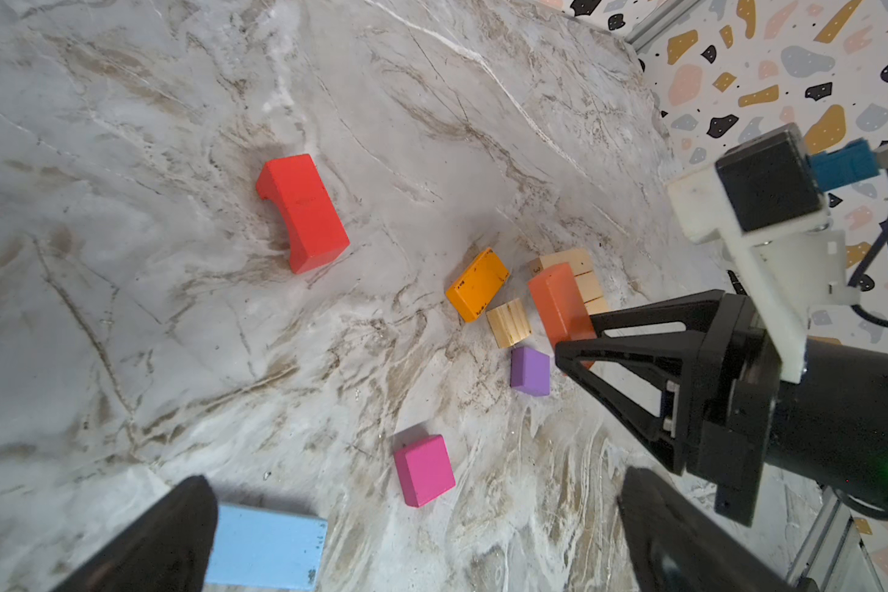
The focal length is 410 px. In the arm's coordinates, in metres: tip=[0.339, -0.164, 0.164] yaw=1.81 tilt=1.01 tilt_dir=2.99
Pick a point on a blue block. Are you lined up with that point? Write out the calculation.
Blue block: at (267, 544)
Where the gripper would land if lowered vertically: (259, 484)
Offset right in the picture ≈ 0.004 m
Offset up in the picture ≈ -0.024 m
Picture right, in the arm's axes = (cos(yaw), sin(yaw)) = (cos(1.81), sin(1.81)) = (-0.237, 0.972)
Picture up, in the arm's axes = (-sin(yaw), cos(yaw)) = (-0.972, -0.237)
Move = offset right · picture right + offset up · picture up = 0.004 · (-0.237, 0.972) + (-0.024) · (-0.972, -0.237) = (0.022, 0.010) m
New position = tip + move = (0.339, -0.164) + (0.022, 0.010) = (0.361, -0.154) m
Length of the move = √(0.022² + 0.010²) = 0.024 m
Lined up (within 0.02 m)? 0.024 ≥ 0.02, so no
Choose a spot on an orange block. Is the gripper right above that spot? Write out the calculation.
Orange block: at (559, 305)
Where the gripper would land if lowered vertically: (259, 484)
Offset right in the picture ≈ 0.141 m
Offset up in the picture ≈ 0.090 m
Picture right, in the arm's axes = (cos(yaw), sin(yaw)) = (cos(1.81), sin(1.81)) = (-0.237, 0.972)
Picture up, in the arm's axes = (-sin(yaw), cos(yaw)) = (-0.972, -0.237)
Move = offset right · picture right + offset up · picture up = 0.141 · (-0.237, 0.972) + 0.090 · (-0.972, -0.237) = (-0.121, 0.116) m
New position = tip + move = (0.339, -0.164) + (-0.121, 0.116) = (0.218, -0.048) m
Length of the move = √((-0.121)² + 0.116²) = 0.168 m
Lined up (within 0.02 m)? 0.168 ≥ 0.02, so no
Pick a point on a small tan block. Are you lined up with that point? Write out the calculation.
Small tan block: at (507, 318)
Where the gripper would land if lowered vertically: (259, 484)
Offset right in the picture ≈ 0.170 m
Offset up in the picture ≈ 0.108 m
Picture right, in the arm's axes = (cos(yaw), sin(yaw)) = (cos(1.81), sin(1.81)) = (-0.237, 0.972)
Picture up, in the arm's axes = (-sin(yaw), cos(yaw)) = (-0.972, -0.237)
Move = offset right · picture right + offset up · picture up = 0.170 · (-0.237, 0.972) + 0.108 · (-0.972, -0.237) = (-0.145, 0.140) m
New position = tip + move = (0.339, -0.164) + (-0.145, 0.140) = (0.194, -0.024) m
Length of the move = √((-0.145)² + 0.140²) = 0.202 m
Lined up (within 0.02 m)? 0.202 ≥ 0.02, so no
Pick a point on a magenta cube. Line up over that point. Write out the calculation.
Magenta cube: at (422, 461)
Where the gripper would land if lowered vertically: (259, 484)
Offset right in the picture ≈ 0.091 m
Offset up in the picture ≈ 0.011 m
Picture right, in the arm's axes = (cos(yaw), sin(yaw)) = (cos(1.81), sin(1.81)) = (-0.237, 0.972)
Picture up, in the arm's axes = (-sin(yaw), cos(yaw)) = (-0.972, -0.237)
Move = offset right · picture right + offset up · picture up = 0.091 · (-0.237, 0.972) + 0.011 · (-0.972, -0.237) = (-0.032, 0.086) m
New position = tip + move = (0.339, -0.164) + (-0.032, 0.086) = (0.307, -0.078) m
Length of the move = √((-0.032)² + 0.086²) = 0.092 m
Lined up to begin with (within 0.02 m)? 0.092 ≥ 0.02, so no
